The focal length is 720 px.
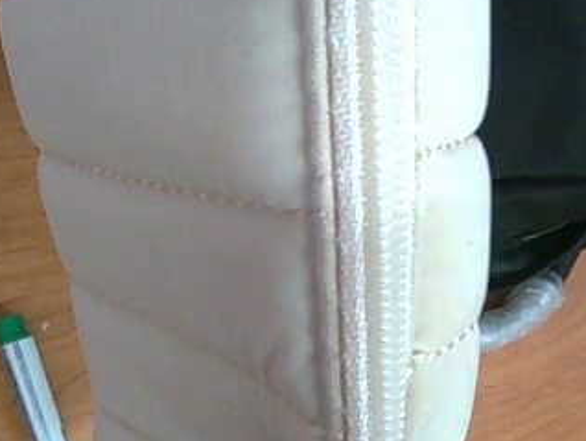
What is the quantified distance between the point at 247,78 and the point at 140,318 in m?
0.04

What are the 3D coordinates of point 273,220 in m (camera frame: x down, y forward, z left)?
(0.000, 0.074, 0.002)

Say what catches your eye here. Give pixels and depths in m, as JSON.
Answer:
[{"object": "whitish quilted pouch", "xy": [227, 286], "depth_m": 0.083}]

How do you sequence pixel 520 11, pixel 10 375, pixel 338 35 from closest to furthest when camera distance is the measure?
1. pixel 338 35
2. pixel 10 375
3. pixel 520 11

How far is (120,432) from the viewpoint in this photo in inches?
4.82

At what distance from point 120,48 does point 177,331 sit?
1.41 inches

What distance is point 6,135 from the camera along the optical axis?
0.781 feet

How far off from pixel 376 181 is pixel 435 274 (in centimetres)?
1.6

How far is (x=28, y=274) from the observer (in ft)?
0.77

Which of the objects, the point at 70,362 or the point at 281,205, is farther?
the point at 70,362

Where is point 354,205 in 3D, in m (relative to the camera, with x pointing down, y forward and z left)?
(-0.001, 0.068, -0.006)

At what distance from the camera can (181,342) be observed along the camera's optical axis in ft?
0.31

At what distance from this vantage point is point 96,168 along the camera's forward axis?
100 millimetres

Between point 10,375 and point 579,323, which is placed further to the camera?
point 579,323

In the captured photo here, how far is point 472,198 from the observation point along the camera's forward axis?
0.268 ft

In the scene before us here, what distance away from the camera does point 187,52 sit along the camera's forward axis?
0.08m

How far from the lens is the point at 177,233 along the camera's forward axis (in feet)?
0.29

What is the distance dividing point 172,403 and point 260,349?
2.9cm
